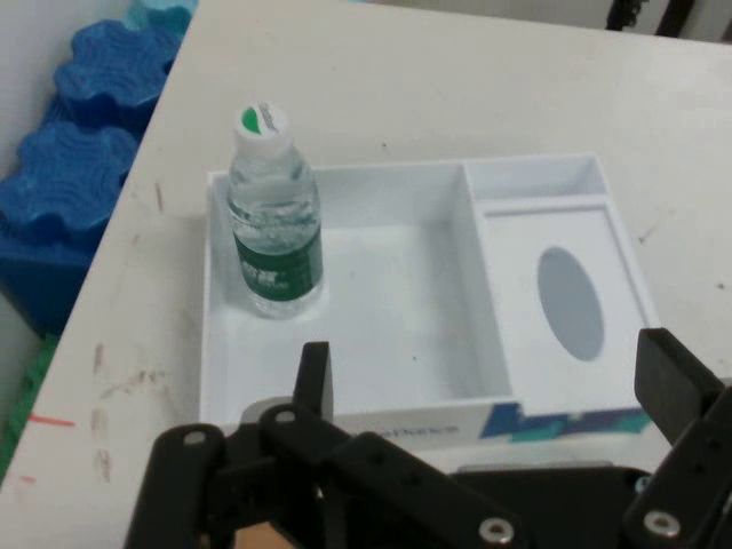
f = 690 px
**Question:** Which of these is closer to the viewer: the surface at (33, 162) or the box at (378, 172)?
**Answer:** the box at (378, 172)

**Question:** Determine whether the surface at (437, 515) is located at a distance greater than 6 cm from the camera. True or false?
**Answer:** true

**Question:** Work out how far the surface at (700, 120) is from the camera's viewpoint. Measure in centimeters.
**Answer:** 67.5 cm

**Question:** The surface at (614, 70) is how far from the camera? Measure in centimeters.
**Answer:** 70.9 cm

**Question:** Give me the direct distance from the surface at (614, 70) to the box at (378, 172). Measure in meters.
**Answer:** 0.333 m

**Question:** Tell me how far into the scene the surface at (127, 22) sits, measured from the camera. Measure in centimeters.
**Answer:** 81.6 cm

